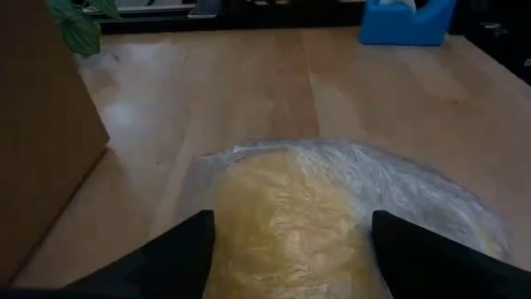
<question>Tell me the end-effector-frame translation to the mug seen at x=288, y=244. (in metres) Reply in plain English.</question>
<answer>0.002m left, 0.001m down and 0.011m back in the hand's frame.</answer>
